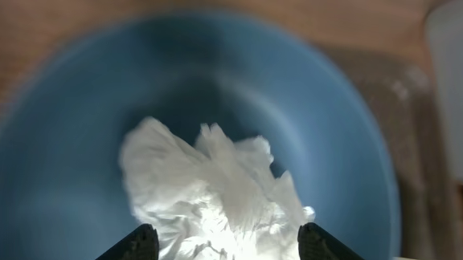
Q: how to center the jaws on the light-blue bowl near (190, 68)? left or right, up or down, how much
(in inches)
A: left 1, up 2
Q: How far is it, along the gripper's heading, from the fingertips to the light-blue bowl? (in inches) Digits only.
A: 4
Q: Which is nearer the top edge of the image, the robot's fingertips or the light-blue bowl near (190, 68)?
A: the light-blue bowl near (190, 68)
